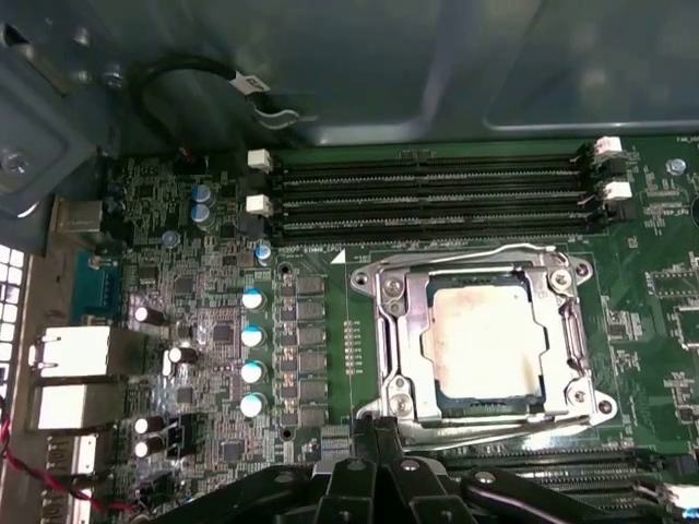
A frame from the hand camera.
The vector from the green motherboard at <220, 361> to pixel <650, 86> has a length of 8 in.
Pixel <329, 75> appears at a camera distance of 6 in.
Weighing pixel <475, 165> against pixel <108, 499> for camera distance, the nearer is pixel <108, 499>.
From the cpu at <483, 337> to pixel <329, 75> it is 5 in.
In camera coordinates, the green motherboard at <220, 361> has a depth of 7 in.
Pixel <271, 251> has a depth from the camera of 7 in.
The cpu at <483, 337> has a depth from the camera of 7 in.
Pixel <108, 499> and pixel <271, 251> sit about 4 in from each other.
